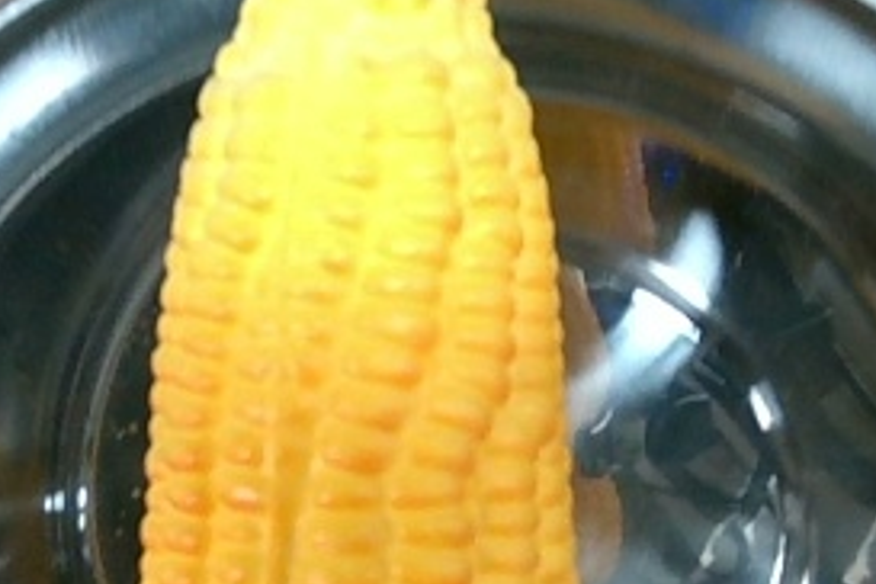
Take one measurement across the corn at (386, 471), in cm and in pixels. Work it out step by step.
Physical size ≈ 4.5 cm
Edge pixels: (146, 471), (572, 471)
Size in pixels = 572 - 146 = 426 px
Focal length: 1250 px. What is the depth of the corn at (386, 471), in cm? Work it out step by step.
Distance = focal length * physical size / size in pixels = 1250 * 4.5 / 426 = 13.2 cm
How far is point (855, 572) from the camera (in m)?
0.24
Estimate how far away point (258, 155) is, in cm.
12.5
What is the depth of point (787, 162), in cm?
19.3
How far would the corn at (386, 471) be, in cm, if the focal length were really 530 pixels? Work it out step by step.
Distance = focal length * physical size / size in pixels = 530 * 4.5 / 426 = 5.6 cm
